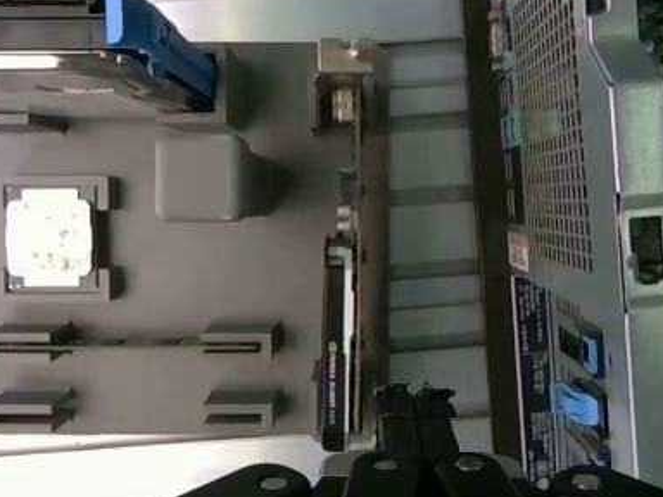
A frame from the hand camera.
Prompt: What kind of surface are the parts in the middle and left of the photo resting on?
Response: They rest on a flat grey tray with raised holders and slots.

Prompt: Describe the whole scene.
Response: A robot's camera looks down at a grey fixture tray holding computer-like parts, including a square chip-like piece with a shiny silver top and an upright board with a black strip. To the right is a metal chassis with a perforated panel, blue latches and dark labels. Black gripper fingers reach in from the bottom edge.

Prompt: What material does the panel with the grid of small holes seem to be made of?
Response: Grey metal

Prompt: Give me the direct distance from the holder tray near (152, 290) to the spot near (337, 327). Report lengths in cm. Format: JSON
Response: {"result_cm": 12.6}

